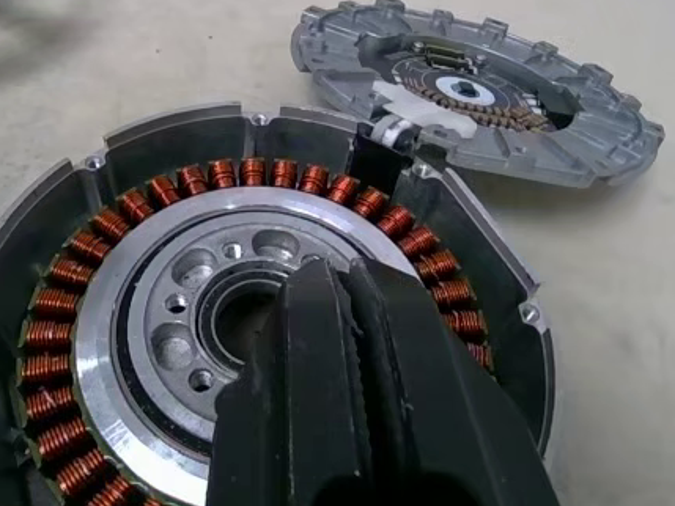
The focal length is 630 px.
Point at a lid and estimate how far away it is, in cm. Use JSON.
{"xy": [458, 93], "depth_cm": 15.7}
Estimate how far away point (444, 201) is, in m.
0.118
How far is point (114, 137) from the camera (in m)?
0.118
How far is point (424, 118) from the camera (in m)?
0.129
